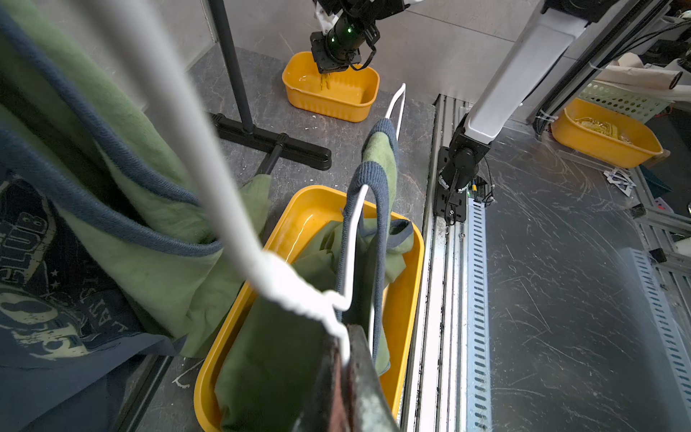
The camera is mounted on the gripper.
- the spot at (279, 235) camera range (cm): 41.2
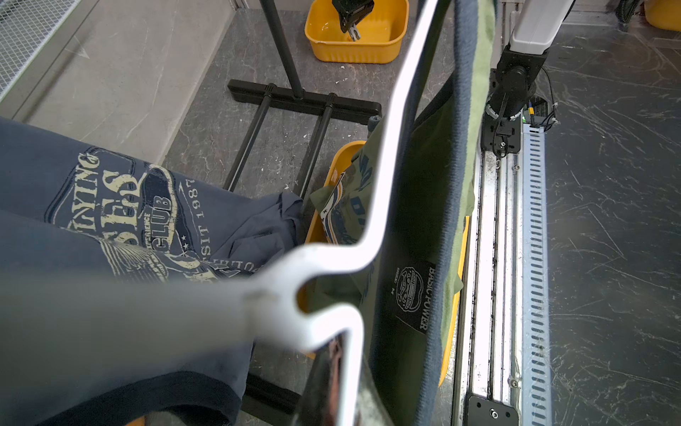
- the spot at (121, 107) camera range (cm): 52.2
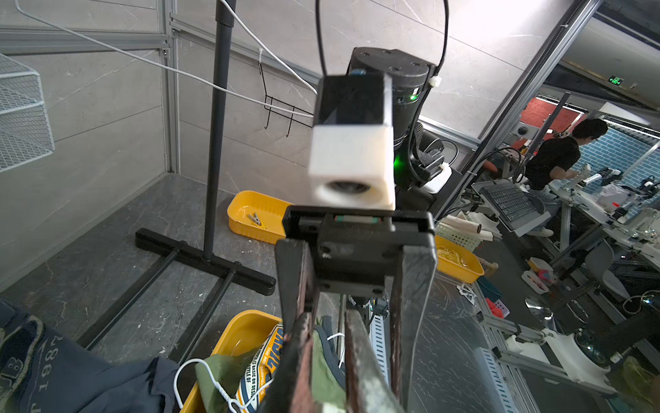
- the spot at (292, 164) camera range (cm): 88.4
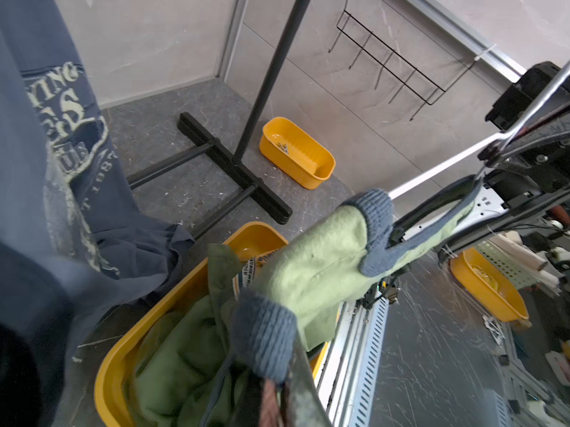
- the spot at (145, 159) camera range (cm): 53.7
